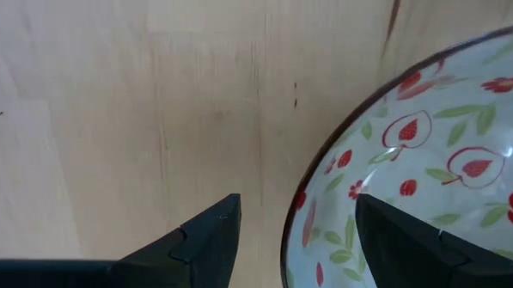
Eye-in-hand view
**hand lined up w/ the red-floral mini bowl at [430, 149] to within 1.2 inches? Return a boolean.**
False

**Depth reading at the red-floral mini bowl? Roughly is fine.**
5 inches.

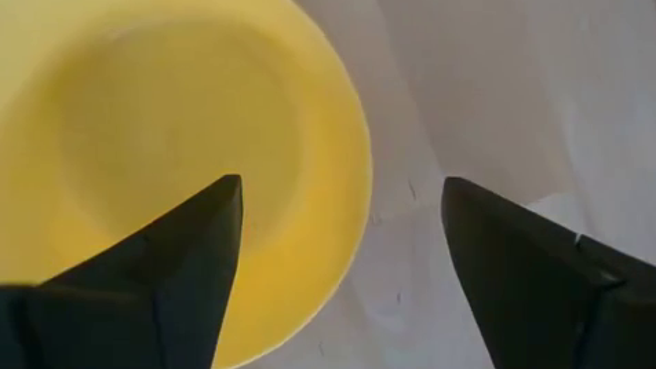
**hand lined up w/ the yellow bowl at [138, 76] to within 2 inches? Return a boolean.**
False

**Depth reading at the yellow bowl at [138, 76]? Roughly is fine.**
6 inches.

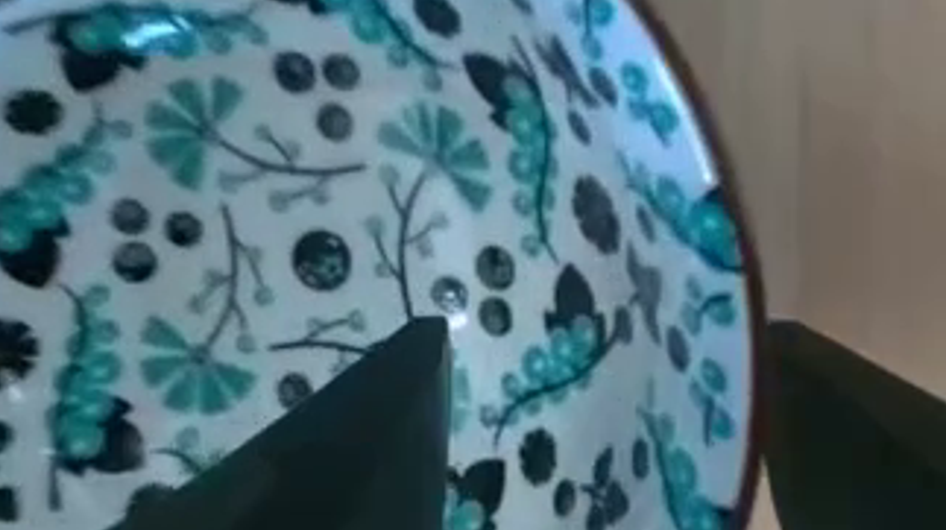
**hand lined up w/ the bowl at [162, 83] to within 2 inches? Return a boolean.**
False

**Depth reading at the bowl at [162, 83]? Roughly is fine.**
6 inches.

